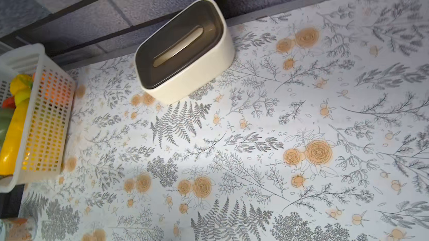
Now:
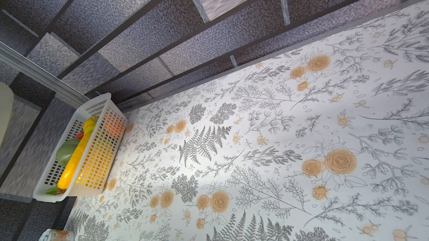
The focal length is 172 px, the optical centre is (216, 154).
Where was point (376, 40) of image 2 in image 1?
[367, 18]
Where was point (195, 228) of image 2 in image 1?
[178, 213]
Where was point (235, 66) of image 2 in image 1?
hidden
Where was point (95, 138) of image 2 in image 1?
[35, 110]
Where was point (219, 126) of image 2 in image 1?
[196, 103]
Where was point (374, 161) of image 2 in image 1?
[347, 154]
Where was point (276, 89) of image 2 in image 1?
[260, 64]
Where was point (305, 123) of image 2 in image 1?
[289, 108]
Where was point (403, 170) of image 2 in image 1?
[368, 164]
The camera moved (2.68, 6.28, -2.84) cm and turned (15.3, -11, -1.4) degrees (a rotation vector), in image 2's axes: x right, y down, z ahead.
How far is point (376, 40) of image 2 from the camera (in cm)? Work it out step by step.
Match in image 1: (367, 18)
Lens distortion: small, but non-square pixels can throw off triangulation
Depth ≈ 31.6 cm
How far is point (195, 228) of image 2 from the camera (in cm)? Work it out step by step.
Match in image 1: (178, 213)
Lens distortion: small, but non-square pixels can throw off triangulation
Depth ≈ 34.9 cm
